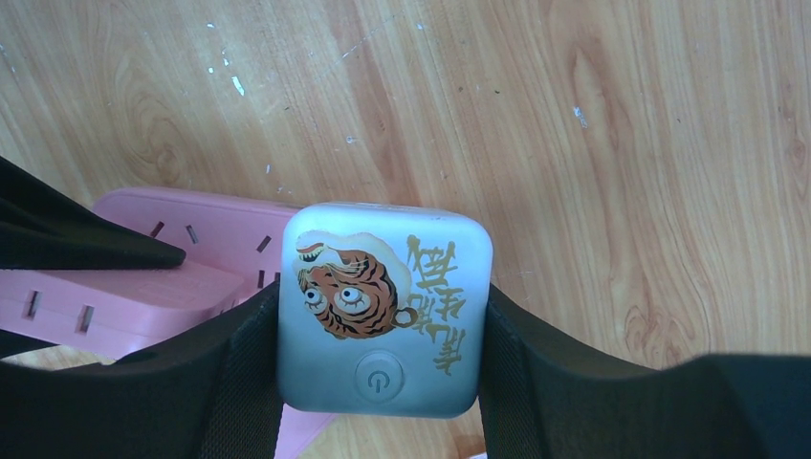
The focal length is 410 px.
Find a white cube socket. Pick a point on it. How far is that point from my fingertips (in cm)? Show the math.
Where the fingertips would meet: pixel (385, 281), depth: about 14.9 cm
White cube socket: pixel (383, 286), depth: about 10.8 cm
Ahead = object depth - fingertip depth = 10.8 - 14.9 = -4.1 cm
Right of the fingertips: about 0.1 cm
Down from the fingertips: about -0.4 cm
Distance = sqrt(ahead^2 + right^2 + down^2) = sqrt((-4.1)^2 + 0.1^2 + (-0.4)^2) = 4.1 cm
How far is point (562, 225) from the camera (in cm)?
19.3
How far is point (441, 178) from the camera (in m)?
0.19
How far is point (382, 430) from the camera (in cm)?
22.5
